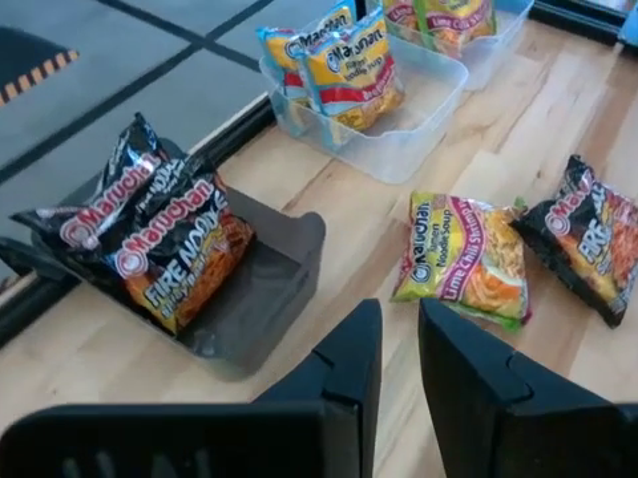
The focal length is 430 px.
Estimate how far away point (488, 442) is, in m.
0.063
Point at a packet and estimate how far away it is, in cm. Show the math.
Position in the image: (588, 231)
Opposite edges: (549, 199), (637, 276)
Apparent size = √((637 − 549)² + (276 − 199)²) = 117 px
Real size ≈ 10.0 cm
Depth = focal length × real size / apparent size = 430 × 10.0 / 117 = 36.8 cm
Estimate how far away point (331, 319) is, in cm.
37.7
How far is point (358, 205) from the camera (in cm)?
45.3
